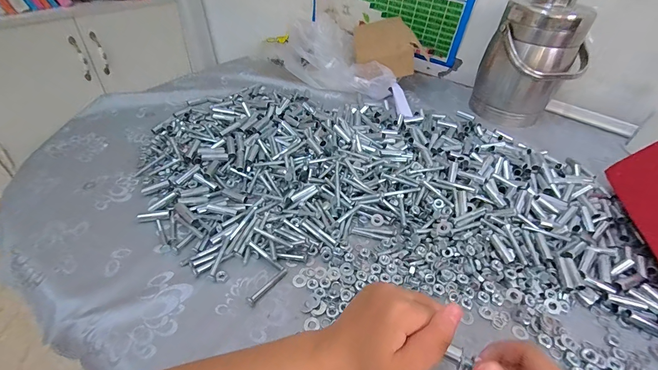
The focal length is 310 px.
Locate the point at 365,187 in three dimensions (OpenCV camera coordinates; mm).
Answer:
(53, 4, 453)

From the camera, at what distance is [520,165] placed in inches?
20.10

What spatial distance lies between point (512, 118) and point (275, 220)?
56.7 centimetres

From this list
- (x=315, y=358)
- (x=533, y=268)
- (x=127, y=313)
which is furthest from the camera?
(x=533, y=268)

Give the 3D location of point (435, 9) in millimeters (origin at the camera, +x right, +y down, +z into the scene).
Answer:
(269, -444, 789)

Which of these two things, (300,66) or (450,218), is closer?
(450,218)

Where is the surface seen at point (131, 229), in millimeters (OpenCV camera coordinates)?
(-253, 58, 400)

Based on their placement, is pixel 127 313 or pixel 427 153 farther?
pixel 427 153

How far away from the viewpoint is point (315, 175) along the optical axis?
47.5cm

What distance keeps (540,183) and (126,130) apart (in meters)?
0.72

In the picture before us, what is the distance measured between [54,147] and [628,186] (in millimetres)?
910

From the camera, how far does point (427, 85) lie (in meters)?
0.81

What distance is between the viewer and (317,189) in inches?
17.70

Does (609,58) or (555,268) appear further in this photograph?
(609,58)

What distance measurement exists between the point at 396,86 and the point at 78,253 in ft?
2.12

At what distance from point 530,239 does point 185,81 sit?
74.0 centimetres

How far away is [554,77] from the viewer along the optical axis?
0.58 m

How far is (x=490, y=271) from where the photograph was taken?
1.239ft

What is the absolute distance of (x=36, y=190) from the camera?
0.43 metres

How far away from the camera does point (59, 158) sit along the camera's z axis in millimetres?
498

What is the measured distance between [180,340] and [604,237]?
54.5 centimetres

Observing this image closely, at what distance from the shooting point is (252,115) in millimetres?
576

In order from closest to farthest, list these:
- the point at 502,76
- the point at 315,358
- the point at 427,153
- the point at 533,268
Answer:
the point at 315,358 → the point at 533,268 → the point at 427,153 → the point at 502,76
